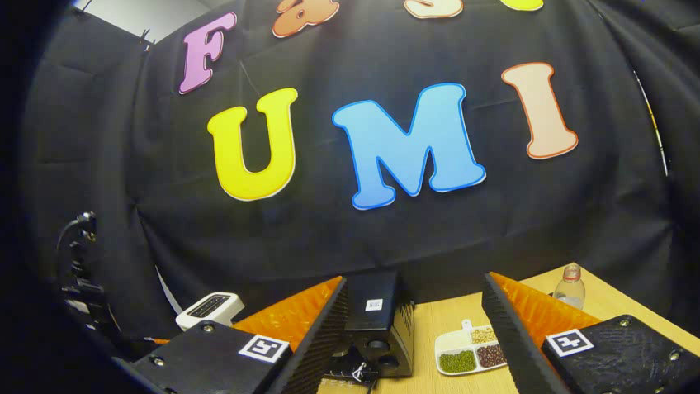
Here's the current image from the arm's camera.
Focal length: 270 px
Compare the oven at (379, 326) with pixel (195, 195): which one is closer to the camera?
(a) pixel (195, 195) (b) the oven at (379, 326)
b
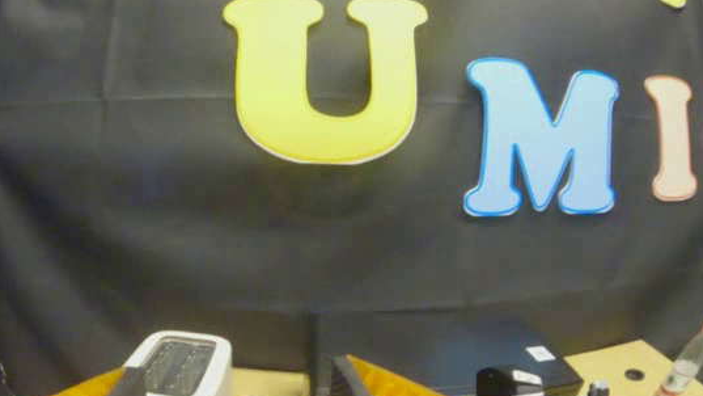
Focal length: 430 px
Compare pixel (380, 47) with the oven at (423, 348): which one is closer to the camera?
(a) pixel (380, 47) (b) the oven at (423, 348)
b
